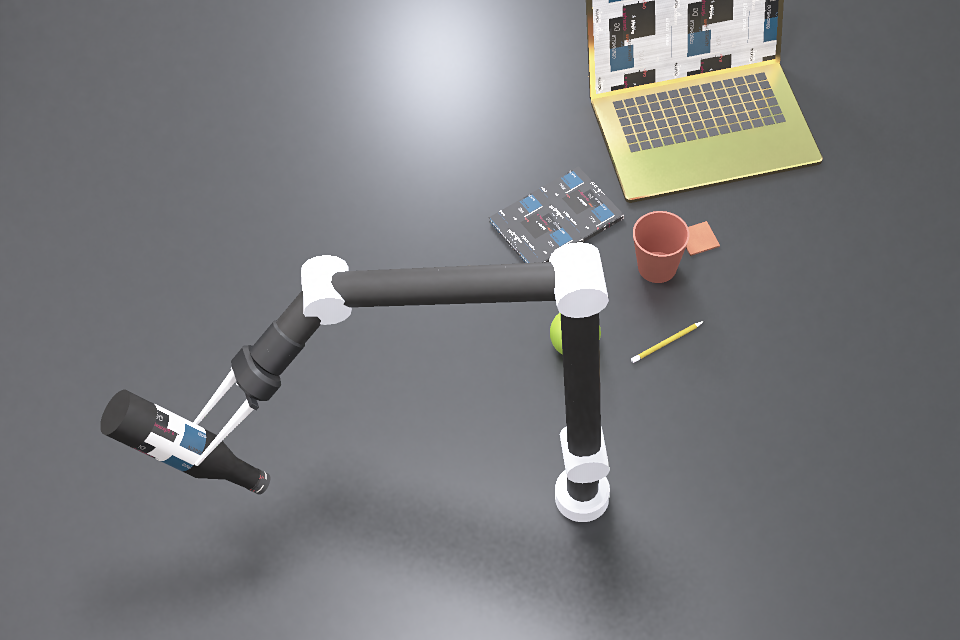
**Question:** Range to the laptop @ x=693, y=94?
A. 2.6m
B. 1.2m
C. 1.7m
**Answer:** A.

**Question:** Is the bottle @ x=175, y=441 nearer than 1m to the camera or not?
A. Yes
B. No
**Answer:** B.

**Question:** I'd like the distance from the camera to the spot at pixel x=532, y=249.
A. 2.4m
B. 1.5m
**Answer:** A.

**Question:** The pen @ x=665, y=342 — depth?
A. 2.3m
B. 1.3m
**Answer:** A.

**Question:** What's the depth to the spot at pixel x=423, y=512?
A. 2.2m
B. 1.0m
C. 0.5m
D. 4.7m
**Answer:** A.

